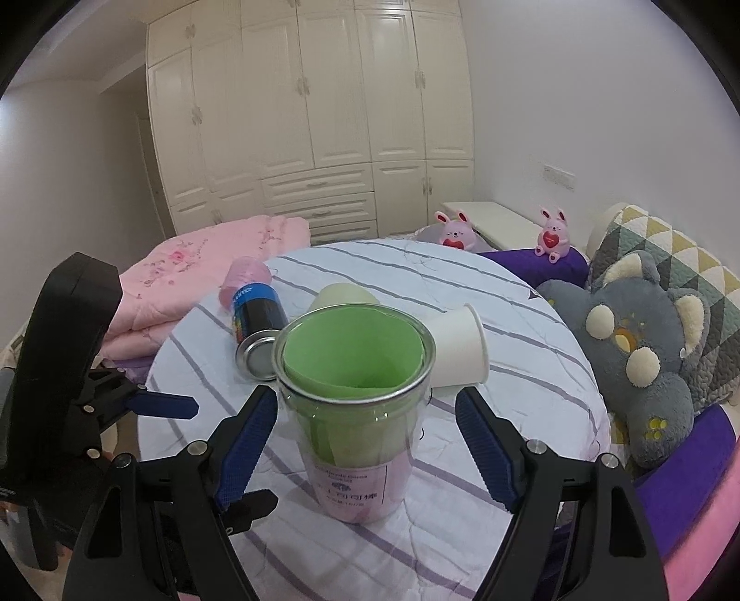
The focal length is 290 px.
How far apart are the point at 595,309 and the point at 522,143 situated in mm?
1206

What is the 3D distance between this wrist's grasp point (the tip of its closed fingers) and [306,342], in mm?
38

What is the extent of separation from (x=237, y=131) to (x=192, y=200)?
63.1 cm

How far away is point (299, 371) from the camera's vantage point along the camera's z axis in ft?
0.39

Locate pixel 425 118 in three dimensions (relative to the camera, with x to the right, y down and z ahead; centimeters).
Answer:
(42.9, -142.0, 163.3)

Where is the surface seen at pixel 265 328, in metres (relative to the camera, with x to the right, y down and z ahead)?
(-0.093, 0.010, 0.256)

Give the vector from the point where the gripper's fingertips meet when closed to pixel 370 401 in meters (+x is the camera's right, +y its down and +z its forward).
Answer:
(0.001, -0.008, -0.037)

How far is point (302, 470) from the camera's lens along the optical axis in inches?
7.66

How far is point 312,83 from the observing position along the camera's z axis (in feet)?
4.63

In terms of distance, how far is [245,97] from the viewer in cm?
138.7

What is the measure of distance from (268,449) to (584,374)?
0.32 meters

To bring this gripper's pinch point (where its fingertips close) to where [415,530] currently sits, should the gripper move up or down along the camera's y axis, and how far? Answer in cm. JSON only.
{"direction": "down", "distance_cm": 10.5}

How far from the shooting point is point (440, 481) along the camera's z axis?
7.03 inches

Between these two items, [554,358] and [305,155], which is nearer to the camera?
[554,358]

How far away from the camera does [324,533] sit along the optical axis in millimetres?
150

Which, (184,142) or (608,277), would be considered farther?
(184,142)

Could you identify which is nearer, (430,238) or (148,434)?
(148,434)

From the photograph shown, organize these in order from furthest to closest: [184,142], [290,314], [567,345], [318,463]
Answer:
[184,142], [290,314], [567,345], [318,463]

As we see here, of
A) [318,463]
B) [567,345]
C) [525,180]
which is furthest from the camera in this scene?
[525,180]

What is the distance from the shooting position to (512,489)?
6.2cm

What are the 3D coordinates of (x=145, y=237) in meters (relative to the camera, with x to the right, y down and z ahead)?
(-2.612, -0.952, 2.555)

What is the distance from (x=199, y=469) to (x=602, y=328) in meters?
0.81

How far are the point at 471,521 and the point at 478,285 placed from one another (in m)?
0.32

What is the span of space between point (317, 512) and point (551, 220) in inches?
37.36

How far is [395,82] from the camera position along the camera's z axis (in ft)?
4.78

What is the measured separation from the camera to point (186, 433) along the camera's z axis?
0.724 feet

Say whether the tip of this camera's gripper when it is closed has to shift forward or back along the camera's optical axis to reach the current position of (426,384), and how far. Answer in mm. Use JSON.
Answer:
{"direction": "back", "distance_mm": 24}
